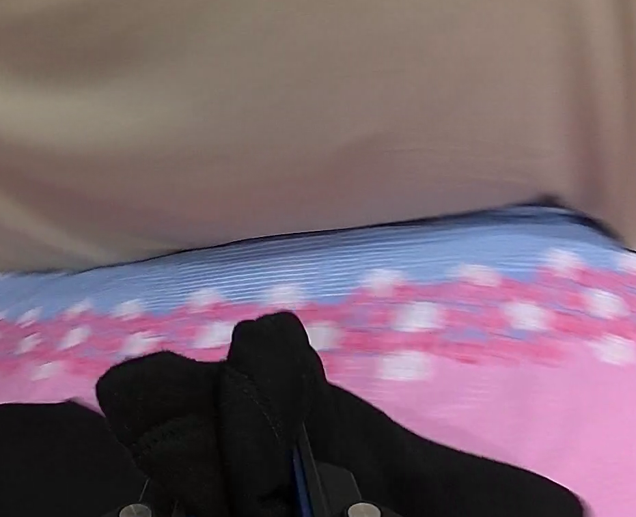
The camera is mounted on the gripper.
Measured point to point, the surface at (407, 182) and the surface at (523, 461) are 25.4 cm apart.
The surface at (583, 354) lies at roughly 29.3 cm from the camera.
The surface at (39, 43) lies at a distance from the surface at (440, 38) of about 33.9 cm.
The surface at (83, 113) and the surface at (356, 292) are 30.7 cm apart.
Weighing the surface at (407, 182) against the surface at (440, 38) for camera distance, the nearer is the surface at (440, 38).
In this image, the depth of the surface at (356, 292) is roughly 40.6 cm.
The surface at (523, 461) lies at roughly 23.4 cm from the camera.
